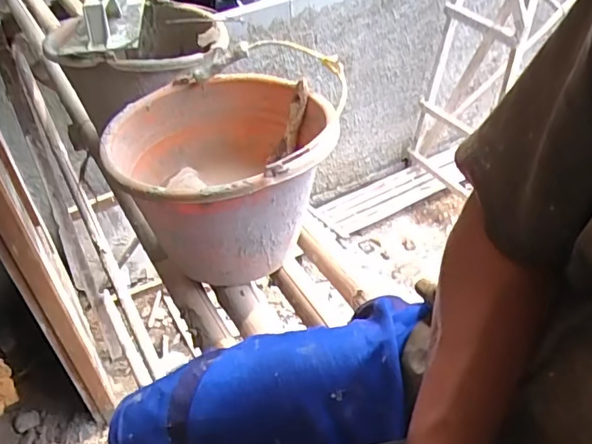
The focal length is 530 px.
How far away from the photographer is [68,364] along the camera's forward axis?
1974 millimetres

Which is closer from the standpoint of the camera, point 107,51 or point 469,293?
point 469,293

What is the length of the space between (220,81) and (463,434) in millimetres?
550

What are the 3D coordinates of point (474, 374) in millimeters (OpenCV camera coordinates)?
(109, 93, 331)

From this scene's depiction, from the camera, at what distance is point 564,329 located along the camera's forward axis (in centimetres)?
33.2

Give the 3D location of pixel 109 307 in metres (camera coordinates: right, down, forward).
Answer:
(-0.757, 0.346, 2.092)

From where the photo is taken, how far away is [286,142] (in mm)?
720

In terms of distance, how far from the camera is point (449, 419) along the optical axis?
31.8 centimetres

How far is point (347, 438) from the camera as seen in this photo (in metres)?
0.45

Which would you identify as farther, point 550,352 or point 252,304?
point 252,304

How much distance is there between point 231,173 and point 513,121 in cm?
49.2

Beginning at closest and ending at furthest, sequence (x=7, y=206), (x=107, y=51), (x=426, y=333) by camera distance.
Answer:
(x=426, y=333) → (x=107, y=51) → (x=7, y=206)

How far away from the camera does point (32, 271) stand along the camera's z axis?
172.9 centimetres

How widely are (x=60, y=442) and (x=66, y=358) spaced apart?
528mm

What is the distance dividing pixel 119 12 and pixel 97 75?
0.515ft

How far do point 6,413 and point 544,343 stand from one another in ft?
8.67

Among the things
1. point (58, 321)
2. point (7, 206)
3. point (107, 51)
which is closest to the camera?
point (107, 51)

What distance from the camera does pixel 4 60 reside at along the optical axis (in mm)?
1638

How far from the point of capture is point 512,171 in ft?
1.04

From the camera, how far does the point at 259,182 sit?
1.789 ft

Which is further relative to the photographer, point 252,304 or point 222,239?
point 252,304

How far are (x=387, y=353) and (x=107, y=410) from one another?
2.10 m

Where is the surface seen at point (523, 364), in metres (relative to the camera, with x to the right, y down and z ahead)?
(0.142, 0.090, 0.343)
